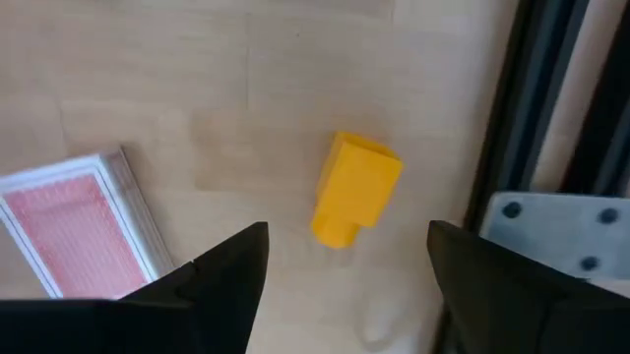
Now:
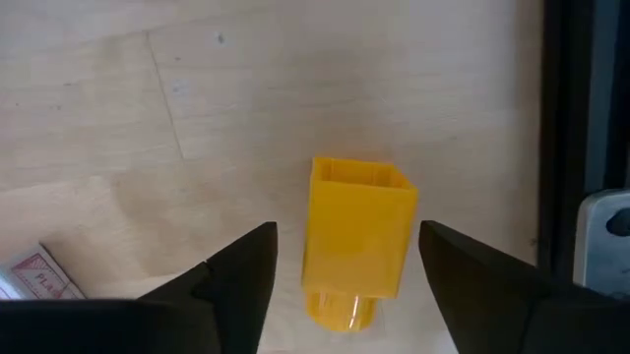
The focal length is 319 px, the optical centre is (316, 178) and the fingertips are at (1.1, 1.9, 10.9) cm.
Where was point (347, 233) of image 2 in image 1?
[355, 178]
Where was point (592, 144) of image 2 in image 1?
[506, 159]
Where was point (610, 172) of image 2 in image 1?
[512, 179]
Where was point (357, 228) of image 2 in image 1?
[363, 176]
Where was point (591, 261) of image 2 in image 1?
[490, 230]
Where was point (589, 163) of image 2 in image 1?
[502, 171]
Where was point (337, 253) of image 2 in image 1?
[346, 189]
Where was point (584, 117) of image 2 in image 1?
[506, 141]
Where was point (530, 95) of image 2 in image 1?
[480, 119]
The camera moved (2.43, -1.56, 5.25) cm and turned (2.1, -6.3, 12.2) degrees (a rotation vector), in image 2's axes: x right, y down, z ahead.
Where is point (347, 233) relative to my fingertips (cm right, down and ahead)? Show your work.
In image 1: (355, 178)
Lens distortion: small
Without the rotation = (355, 178) rotated by (-2.1, 6.3, -12.2) degrees = (391, 178)
Parallax in y = 178 - 233 = -55 px
Pixels from centre = 178 - 178 = 0 px
Depth = (focal length * move down - pixels from centre * move ahead) / parallax = (319 * (-1.56) - 0 * 5.25) / (-55) = (-497.64 - 0) / (-55) = -497.64 / (-55) = 9.0 cm
Right of the camera = (x - centre x) * depth / focal length = (347 - 316) * 9.0 / 319 = 0.9 cm
Down from the camera = (y - centre y) * depth / focal length = (233 - 178) * 9.0 / 319 = 1.6 cm
From the fingertips = (right, down, depth) - fingertips = (0.9, 1.6, 9.0) - (1.1, 1.9, 10.9) = (-0.2, -0.3, -1.9) cm
Between the fingers? yes
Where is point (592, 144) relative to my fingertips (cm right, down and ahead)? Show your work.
In image 1: (506, 159)
Lens distortion: small
Without the rotation = (506, 159) rotated by (-2.1, 6.3, -12.2) degrees = (548, 123)
Parallax in x = 548 - 592 = -44 px
Pixels from centre = 548 - 316 = 232 px
Depth = (focal length * move right - pixels from centre * move ahead) / parallax = (319 * 2.43 - 232 * 5.25) / (-44) = (775.17 - 1218) / (-44) = -442.83 / (-44) = 10.1 cm
Right of the camera: about 8.9 cm
Down from the camera: about -1.1 cm
From the fingertips = (right, down, depth) - fingertips = (8.9, -1.1, 10.1) - (1.1, 1.9, 10.9) = (7.8, -3.0, -0.8) cm
Between the fingers? no
